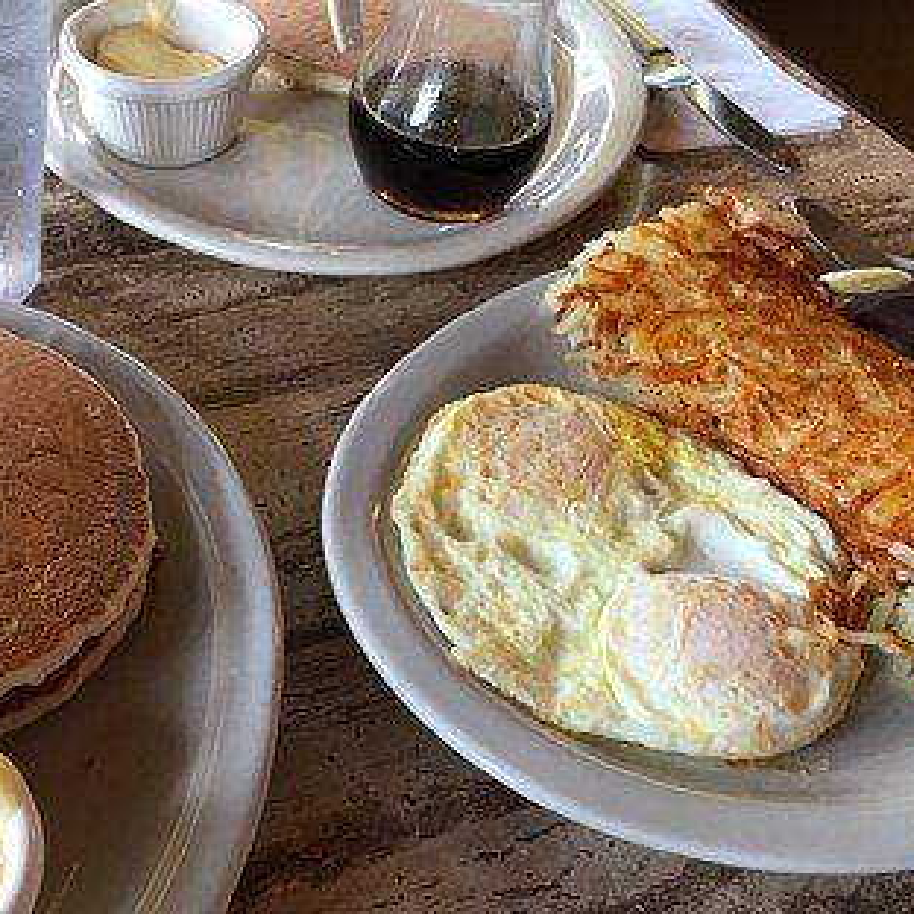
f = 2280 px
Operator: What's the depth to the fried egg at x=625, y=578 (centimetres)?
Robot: 55.9 cm.
